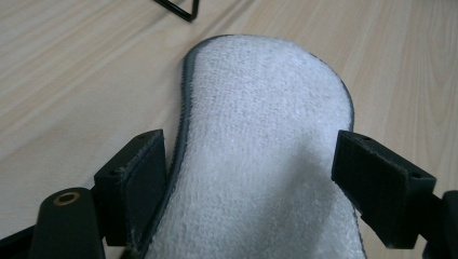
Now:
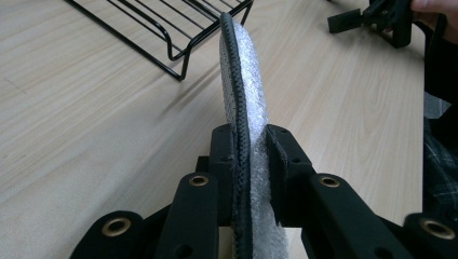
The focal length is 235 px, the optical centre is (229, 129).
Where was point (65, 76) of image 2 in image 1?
[24, 16]
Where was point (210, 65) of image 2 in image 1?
[230, 1]
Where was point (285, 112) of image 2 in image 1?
[334, 61]
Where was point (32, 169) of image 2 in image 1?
out of view
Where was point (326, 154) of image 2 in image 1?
[392, 115]
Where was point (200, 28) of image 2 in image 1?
out of view
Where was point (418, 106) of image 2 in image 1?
out of view
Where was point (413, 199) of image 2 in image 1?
out of view
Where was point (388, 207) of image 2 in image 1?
out of view
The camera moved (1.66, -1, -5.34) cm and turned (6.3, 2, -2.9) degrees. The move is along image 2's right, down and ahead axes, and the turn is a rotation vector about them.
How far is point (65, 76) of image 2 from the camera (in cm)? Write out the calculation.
Match in image 1: (24, 16)
Lens distortion: small
Corrected for the turn = (24, 16) rotated by (-6.3, -2, 2.9) degrees = (25, 33)
Shift in y = 33 − 76 = -43 px
Pixels from centre = 33 − 129 = -96 px
Depth = (focal length × move down − pixels from centre × move ahead) ÷ shift = (235 × (-1) − (-96) × (-5.34)) ÷ (-43) = (-235 − 512.64) ÷ (-43) = -747.64 ÷ (-43) = 17.4 cm
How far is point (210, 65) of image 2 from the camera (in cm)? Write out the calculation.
Match in image 1: (230, 1)
Lens distortion: small
Corrected for the turn = (230, 1) rotated by (-6.3, -2, 2.9) degrees = (227, 33)
Shift in y = 33 − 65 = -32 px
Pixels from centre = 33 − 129 = -96 px
Depth = (focal length × move down − pixels from centre × move ahead) ÷ shift = (235 × (-1) − (-96) × (-5.34)) ÷ (-32) = (-235 − 512.64) ÷ (-32) = -747.64 ÷ (-32) = 23.4 cm
